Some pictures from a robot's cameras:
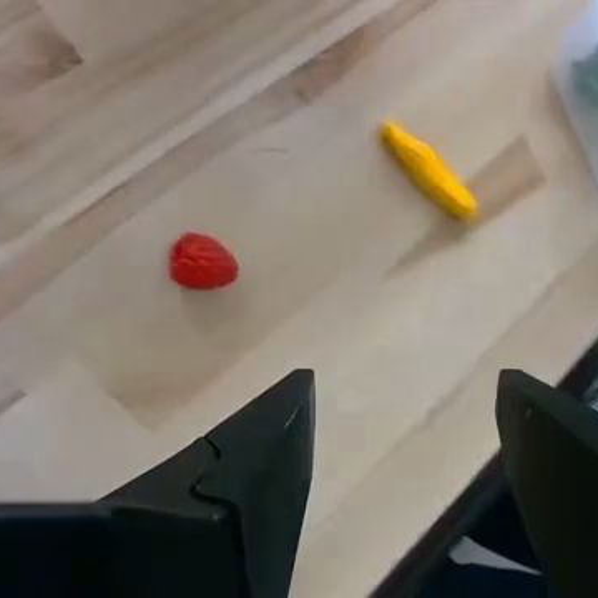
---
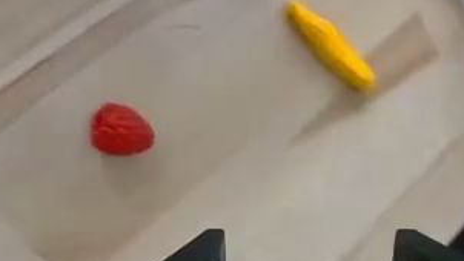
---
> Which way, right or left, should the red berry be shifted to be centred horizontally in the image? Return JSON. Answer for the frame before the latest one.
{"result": "right"}
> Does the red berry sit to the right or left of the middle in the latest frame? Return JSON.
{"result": "left"}
